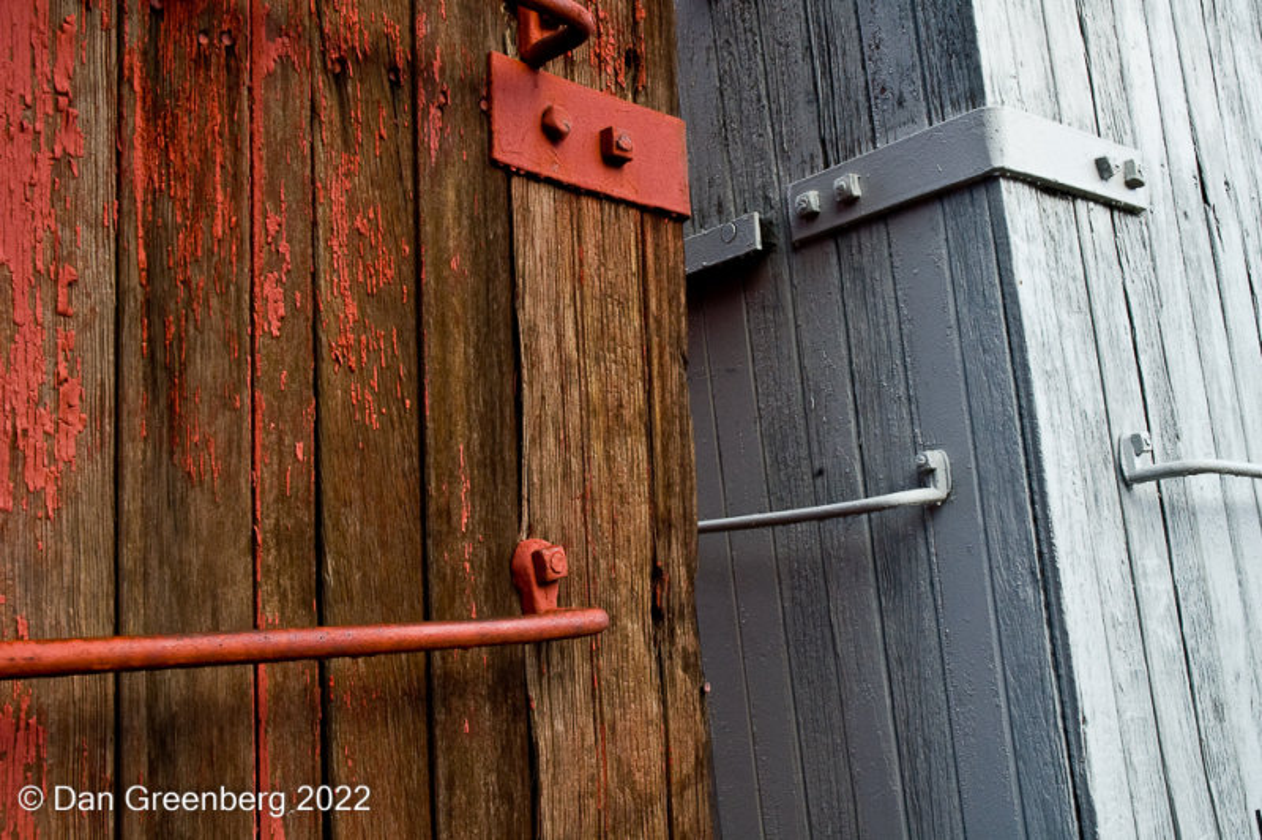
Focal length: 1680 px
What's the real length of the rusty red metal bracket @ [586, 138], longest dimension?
0.6 feet
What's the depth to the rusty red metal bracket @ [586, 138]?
4.7 feet
